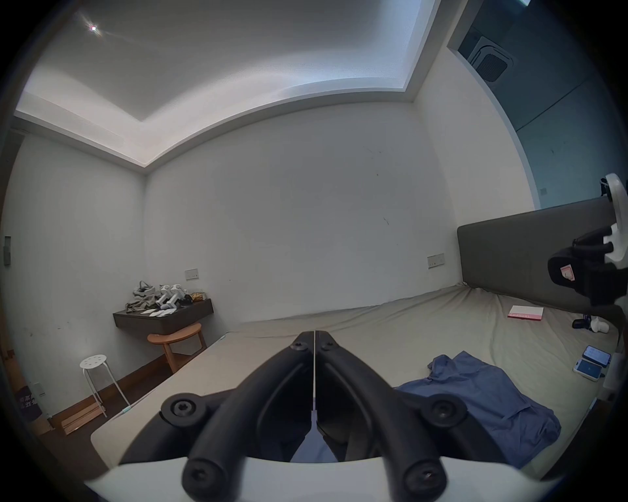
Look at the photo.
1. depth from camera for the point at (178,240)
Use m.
1.55
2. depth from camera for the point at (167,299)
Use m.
1.27
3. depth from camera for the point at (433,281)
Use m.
1.35
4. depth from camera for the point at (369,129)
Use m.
1.40
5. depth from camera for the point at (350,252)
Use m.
1.42
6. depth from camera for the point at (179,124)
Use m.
1.44
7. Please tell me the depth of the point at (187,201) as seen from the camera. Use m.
1.54
